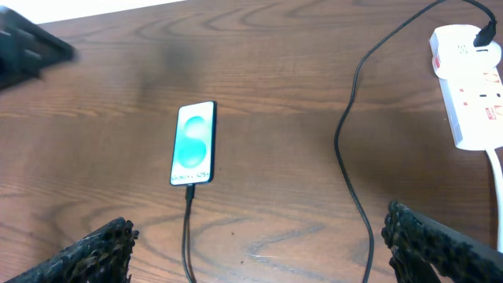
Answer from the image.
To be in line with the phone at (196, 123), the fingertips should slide 98 mm left.
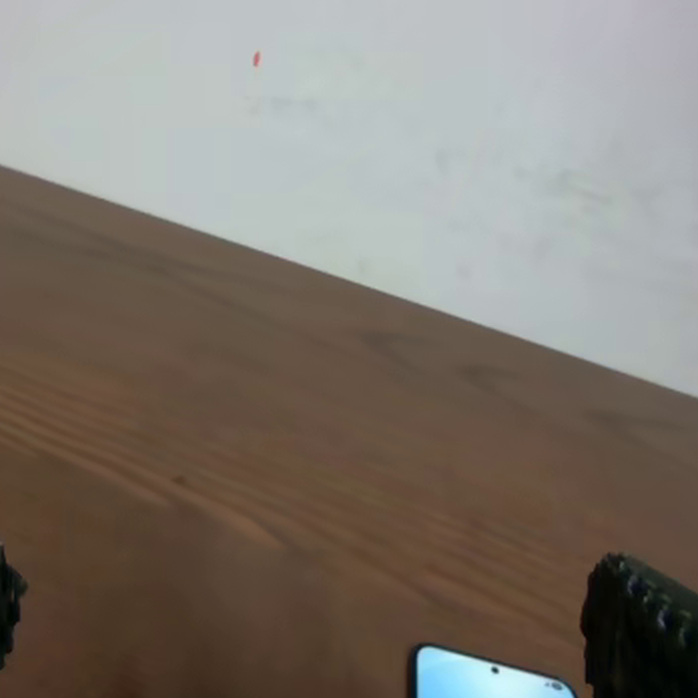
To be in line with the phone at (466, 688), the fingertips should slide 70 mm right.
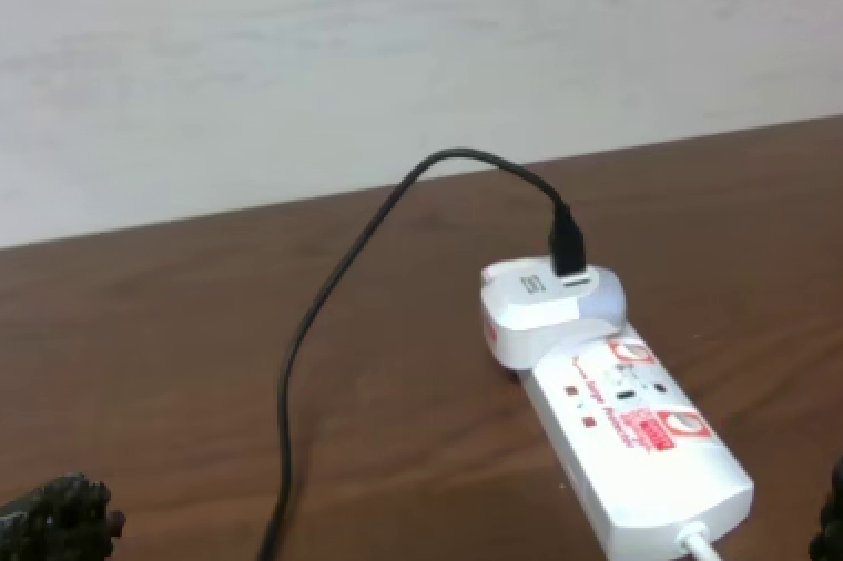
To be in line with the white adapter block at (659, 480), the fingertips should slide 83 mm right.
